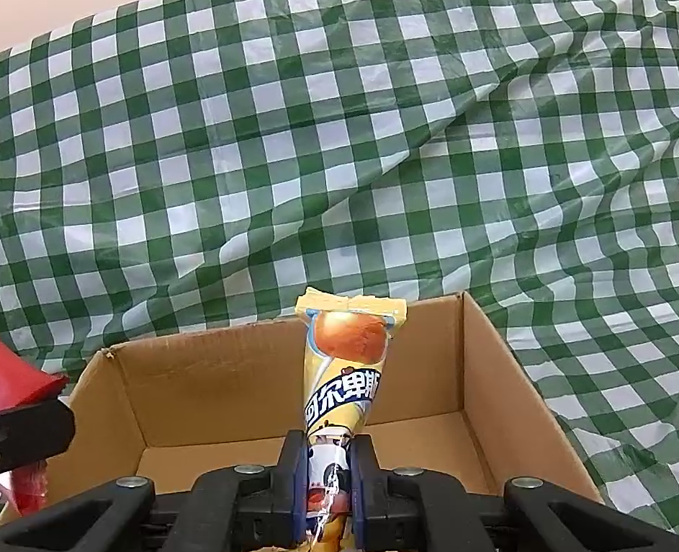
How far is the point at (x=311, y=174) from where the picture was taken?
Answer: 580mm
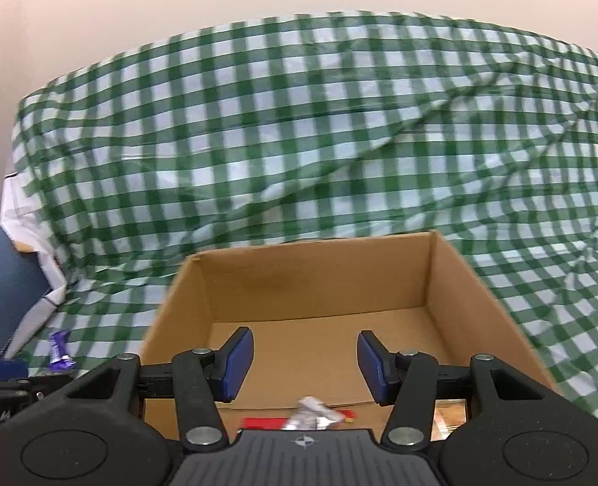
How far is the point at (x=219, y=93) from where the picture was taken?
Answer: 541mm
